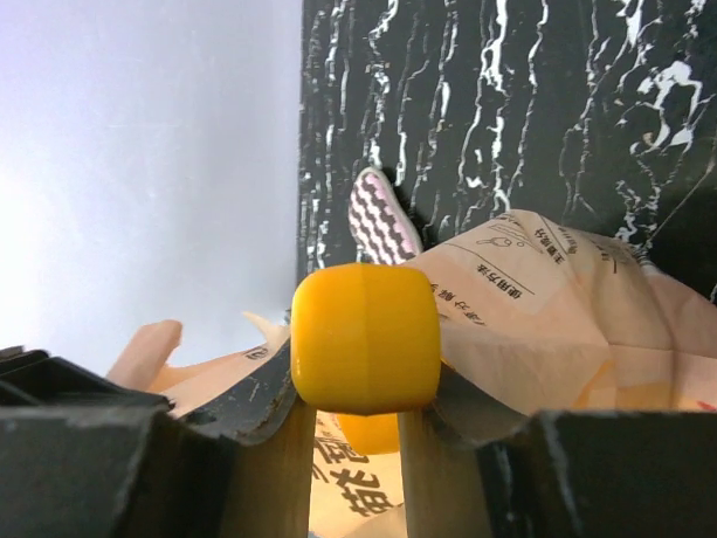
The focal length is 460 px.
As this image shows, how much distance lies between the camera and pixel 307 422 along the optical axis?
0.105 meters

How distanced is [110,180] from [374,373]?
2.234ft

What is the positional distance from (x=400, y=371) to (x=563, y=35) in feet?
0.897

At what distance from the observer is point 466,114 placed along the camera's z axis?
0.356 metres

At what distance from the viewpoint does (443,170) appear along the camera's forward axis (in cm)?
39.0

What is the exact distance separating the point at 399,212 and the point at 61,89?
471mm

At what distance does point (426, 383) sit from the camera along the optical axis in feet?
0.269

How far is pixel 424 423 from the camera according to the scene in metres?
0.082

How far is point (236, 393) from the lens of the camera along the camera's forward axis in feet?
0.289

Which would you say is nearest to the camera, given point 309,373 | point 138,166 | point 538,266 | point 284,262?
point 309,373

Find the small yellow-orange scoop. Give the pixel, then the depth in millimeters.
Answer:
[363, 337], 80 millimeters

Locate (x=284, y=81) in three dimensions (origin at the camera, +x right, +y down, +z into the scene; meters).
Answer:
(-0.110, -0.280, 0.686)

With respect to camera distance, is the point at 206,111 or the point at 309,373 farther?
the point at 206,111

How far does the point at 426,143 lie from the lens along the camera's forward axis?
0.409 meters

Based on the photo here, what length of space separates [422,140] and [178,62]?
40.2 centimetres

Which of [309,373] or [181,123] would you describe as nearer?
[309,373]

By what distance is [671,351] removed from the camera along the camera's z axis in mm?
189

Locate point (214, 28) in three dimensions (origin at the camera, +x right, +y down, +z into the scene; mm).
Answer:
(-195, -326, 622)
